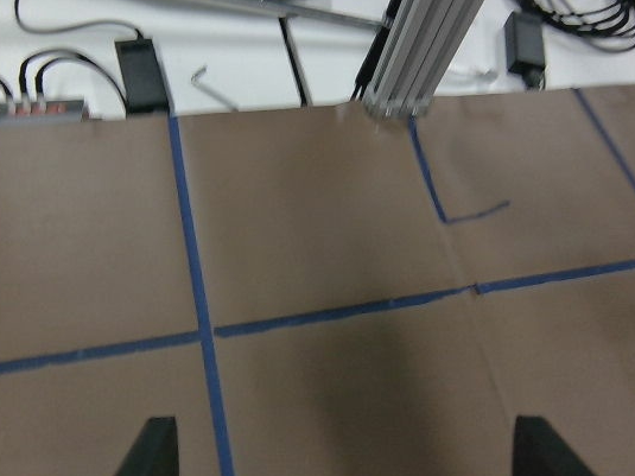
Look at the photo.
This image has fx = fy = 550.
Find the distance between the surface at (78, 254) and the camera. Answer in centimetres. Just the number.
45.1
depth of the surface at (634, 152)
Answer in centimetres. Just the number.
58.0
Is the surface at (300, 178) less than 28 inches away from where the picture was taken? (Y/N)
Y
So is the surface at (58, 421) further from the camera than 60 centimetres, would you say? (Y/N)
N
